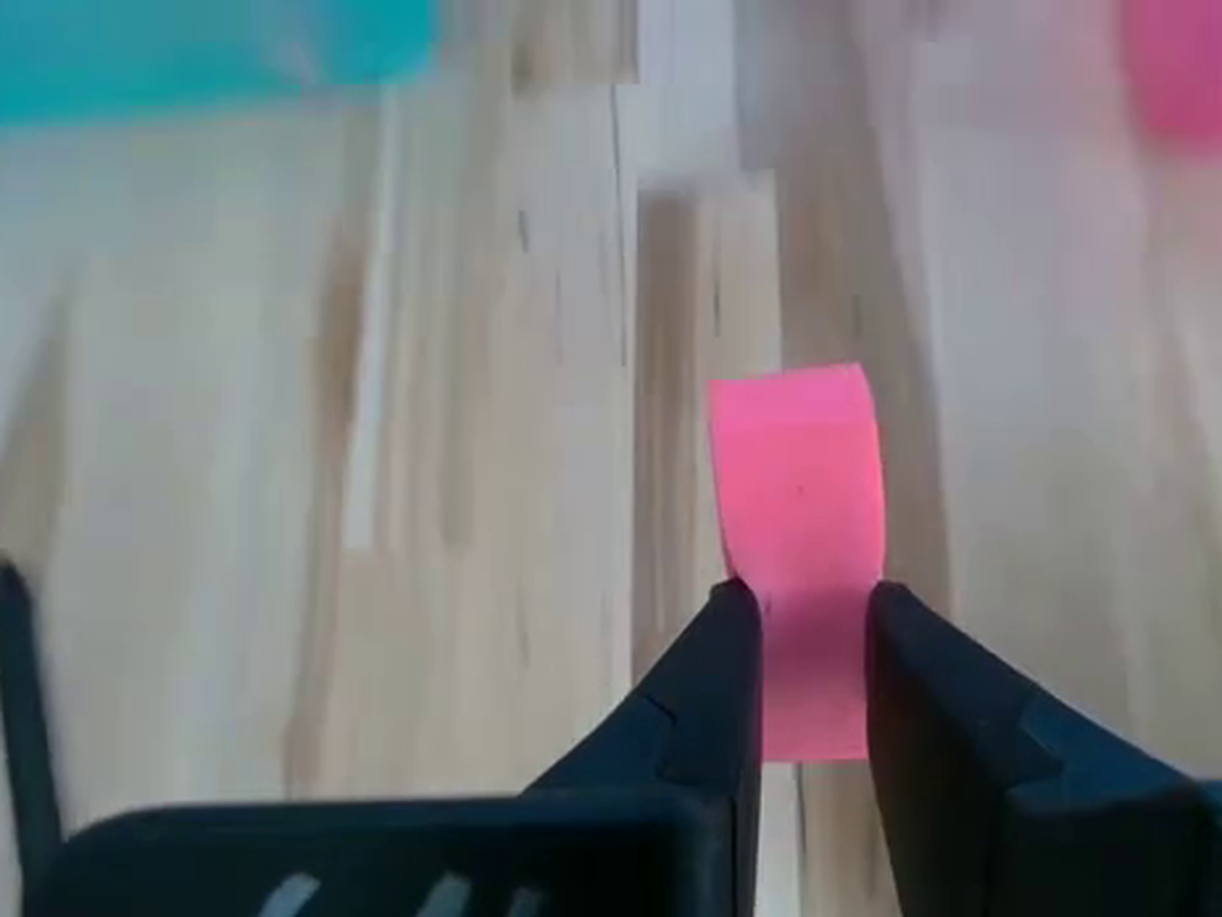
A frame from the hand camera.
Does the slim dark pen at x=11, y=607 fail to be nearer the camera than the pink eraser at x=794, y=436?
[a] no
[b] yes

b

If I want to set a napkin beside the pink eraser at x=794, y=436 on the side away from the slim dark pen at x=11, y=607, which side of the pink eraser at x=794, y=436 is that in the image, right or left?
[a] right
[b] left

a

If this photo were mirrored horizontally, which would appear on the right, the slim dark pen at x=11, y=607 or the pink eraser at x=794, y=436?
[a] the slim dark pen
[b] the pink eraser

a

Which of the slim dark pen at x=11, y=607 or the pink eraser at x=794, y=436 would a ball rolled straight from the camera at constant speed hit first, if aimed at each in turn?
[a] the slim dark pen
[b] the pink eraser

b

